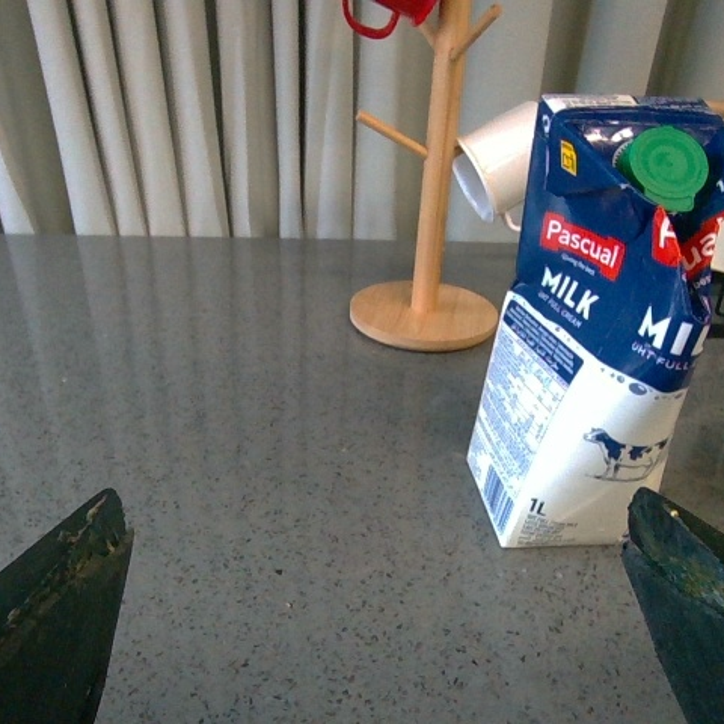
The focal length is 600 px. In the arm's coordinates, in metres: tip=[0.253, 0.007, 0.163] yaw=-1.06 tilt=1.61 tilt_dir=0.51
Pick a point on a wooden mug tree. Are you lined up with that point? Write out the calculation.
Wooden mug tree: at (433, 181)
Going straight down, the gripper lands: below the picture
Gap right in the picture ~ 0.086 m
Gap up in the picture ~ 0.398 m
Picture right, in the arm's axes = (cos(yaw), sin(yaw)) = (cos(-1.06), sin(-1.06)) = (0.489, -0.872)
Picture up, in the arm's axes = (-sin(yaw), cos(yaw)) = (0.872, 0.489)
Move = gap right * picture right + gap up * picture up = 0.086 * (0.489, -0.872) + 0.398 * (0.872, 0.489) = (0.389, 0.120) m
Goal = tip + move = (0.253, 0.007) + (0.389, 0.120) = (0.642, 0.127) m
Distance to move = sqrt(0.389**2 + 0.120**2) = 0.407 m
Lined up (within 0.02 m)? 0.407 >= 0.02, so no
